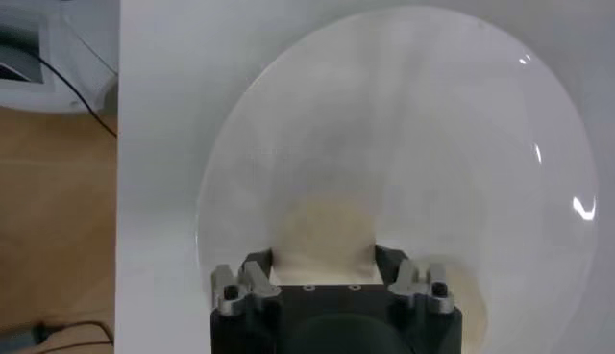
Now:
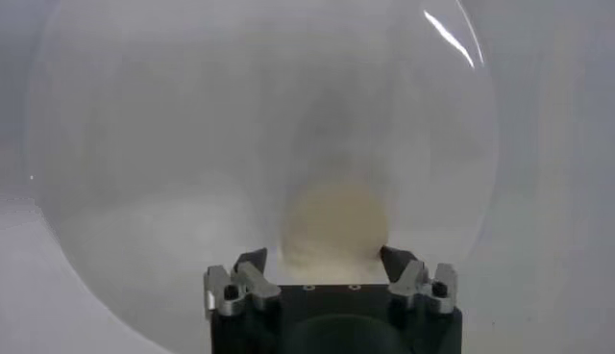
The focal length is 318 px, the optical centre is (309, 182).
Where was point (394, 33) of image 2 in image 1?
[510, 132]
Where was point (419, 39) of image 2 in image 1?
[533, 140]
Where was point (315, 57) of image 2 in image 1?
[437, 149]
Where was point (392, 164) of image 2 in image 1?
[492, 249]
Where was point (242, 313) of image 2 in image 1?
on the gripper
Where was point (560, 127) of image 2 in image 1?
out of view
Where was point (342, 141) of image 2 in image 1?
[450, 226]
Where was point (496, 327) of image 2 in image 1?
out of view
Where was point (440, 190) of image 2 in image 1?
[533, 278]
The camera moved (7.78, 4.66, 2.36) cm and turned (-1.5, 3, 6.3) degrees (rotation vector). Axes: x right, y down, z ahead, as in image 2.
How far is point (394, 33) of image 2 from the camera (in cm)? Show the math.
In image 1: (510, 132)
Lens distortion: small
With the camera's turn undone = (510, 132) rotated by (1.5, -3, -6.3) degrees = (482, 105)
Disparity in x = 482 - 394 = 88 px
Pixels from centre = 482 - 309 = 173 px
Depth = (focal length · move right - pixels from centre · move ahead) / disparity = (318 · 7.78 - 173 · 2.36) / 88 = (2474.04 - 408.28) / 88 = 2065.76 / 88 = 23.5 cm
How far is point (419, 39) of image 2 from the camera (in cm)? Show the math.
In image 1: (533, 140)
Lens distortion: small
With the camera's turn undone = (533, 140) rotated by (1.5, -3, -6.3) degrees = (504, 110)
Disparity in x = 504 - 419 = 85 px
Pixels from centre = 504 - 309 = 195 px
Depth = (focal length · move right - pixels from centre · move ahead) / disparity = (318 · 7.78 - 195 · 2.36) / 85 = (2474.04 - 460.2) / 85 = 2013.84 / 85 = 23.7 cm
